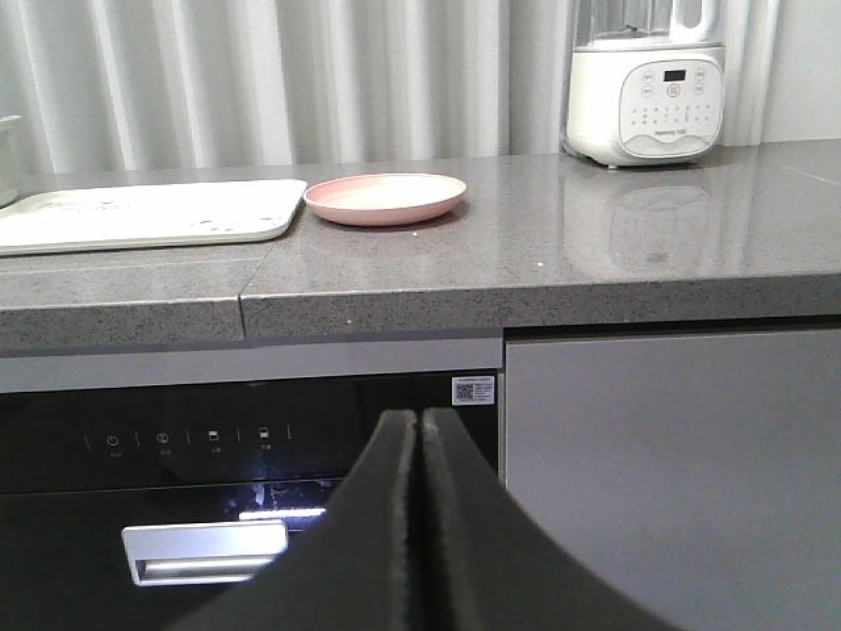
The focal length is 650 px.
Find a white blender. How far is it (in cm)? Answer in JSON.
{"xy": [647, 75], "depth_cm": 89.0}
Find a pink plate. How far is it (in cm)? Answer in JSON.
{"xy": [384, 197], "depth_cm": 83.7}
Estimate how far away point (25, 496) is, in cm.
63.6
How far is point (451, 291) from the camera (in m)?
0.548
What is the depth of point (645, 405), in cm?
60.4
